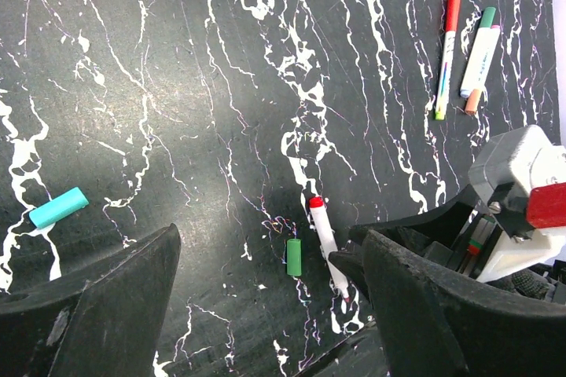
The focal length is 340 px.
If the camera image were flipped horizontally, on which side of the green pen cap located at [294, 245] would the teal cap located at [69, 202] appear, right or left?
right

Would the red cap located at [317, 200] have to shift left in the image to move horizontally toward the teal cap located at [69, 202]?
yes

Were both items moved onto the same ray from the camera without changing their distances, which would be the occluded one, the red cap located at [317, 200] or the teal cap located at [69, 202]?
the red cap

